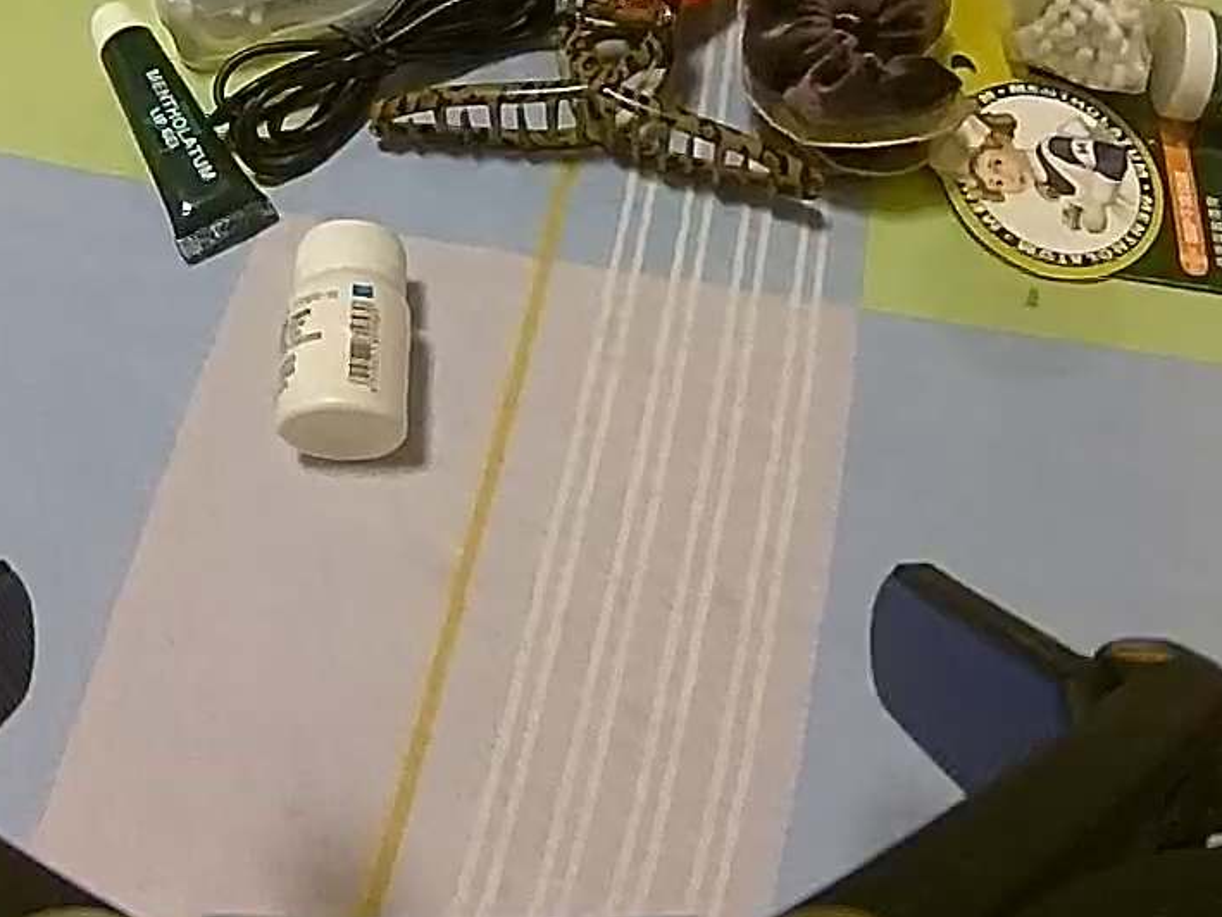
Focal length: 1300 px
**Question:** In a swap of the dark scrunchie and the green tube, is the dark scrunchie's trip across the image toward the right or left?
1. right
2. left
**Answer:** 2.

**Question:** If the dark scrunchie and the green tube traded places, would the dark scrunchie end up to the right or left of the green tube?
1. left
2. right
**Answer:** 1.

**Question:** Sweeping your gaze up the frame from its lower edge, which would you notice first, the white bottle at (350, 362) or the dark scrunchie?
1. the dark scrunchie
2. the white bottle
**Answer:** 2.

